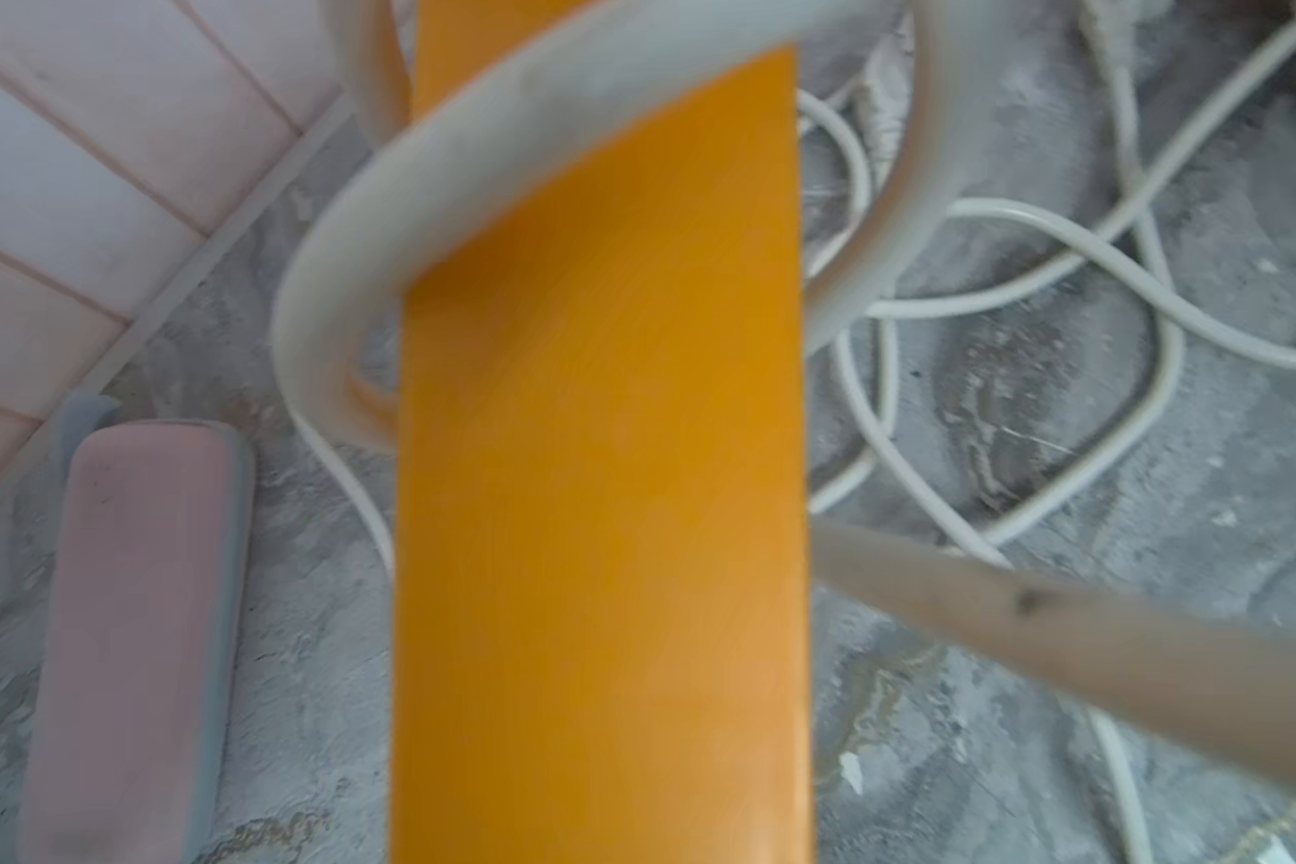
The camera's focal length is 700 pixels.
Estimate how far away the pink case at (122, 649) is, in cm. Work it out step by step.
True size ≈ 7.1 cm
Opposite edges: (47, 639), (230, 665)
Size in the image = √((230 − 47)² + (665 − 639)²) = 185 px
Distance = focal length × true size ÷ size in the image = 700 × 7.1 ÷ 185 = 26.9 cm
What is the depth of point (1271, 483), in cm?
24.4
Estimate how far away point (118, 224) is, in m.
0.338
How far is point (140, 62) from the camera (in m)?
0.309
